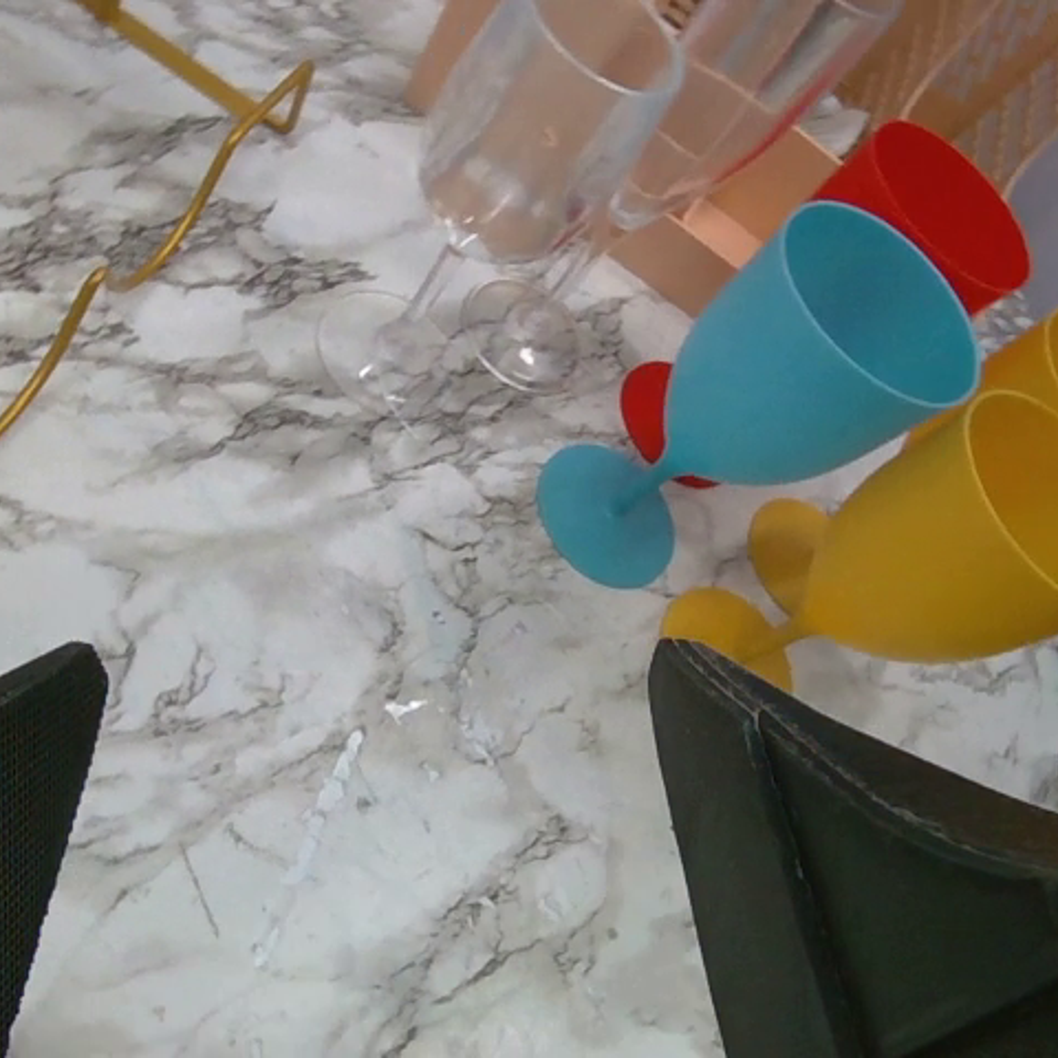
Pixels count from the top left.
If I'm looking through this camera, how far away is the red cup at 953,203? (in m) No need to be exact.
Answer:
About 0.39 metres.
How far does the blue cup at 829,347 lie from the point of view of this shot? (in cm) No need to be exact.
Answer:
Its depth is about 29 centimetres.
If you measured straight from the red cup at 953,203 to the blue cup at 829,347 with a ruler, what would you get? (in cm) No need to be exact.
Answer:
It's about 16 centimetres.
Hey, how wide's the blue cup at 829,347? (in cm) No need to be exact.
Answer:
I'd say 7 centimetres.
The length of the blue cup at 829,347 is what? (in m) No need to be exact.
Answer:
About 0.11 metres.
